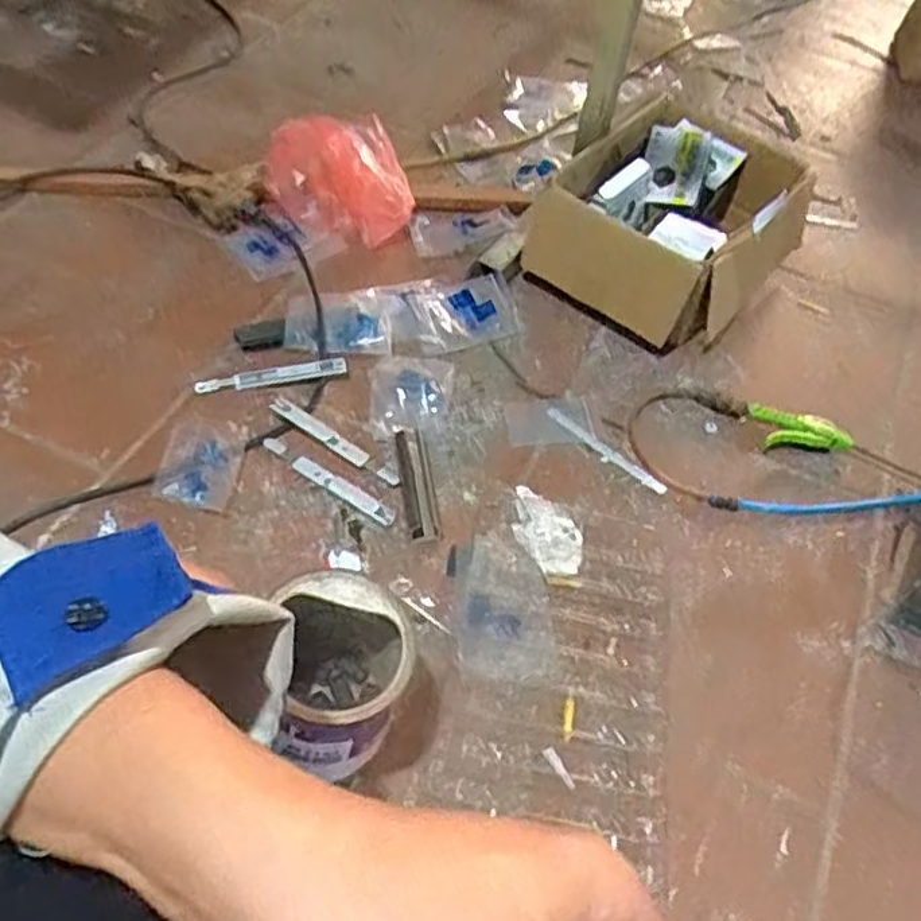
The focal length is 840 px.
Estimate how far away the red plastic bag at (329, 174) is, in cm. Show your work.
Edge pixels: (263, 183), (410, 183)
Real size ≈ 20.8 cm
Size in the image = 410 - 263 = 147 px
Distance = focal length · real size / size in the image = 840 · 20.8 / 147 = 118.9 cm
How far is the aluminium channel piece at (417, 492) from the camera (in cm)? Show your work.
Edge pixels: (407, 430), (425, 541)
Real size ≈ 12.9 cm
Size in the image = √((425 - 407)² + (541 - 430)²) = 112 px
Distance = focal length · real size / size in the image = 840 · 12.9 / 112 = 96.8 cm
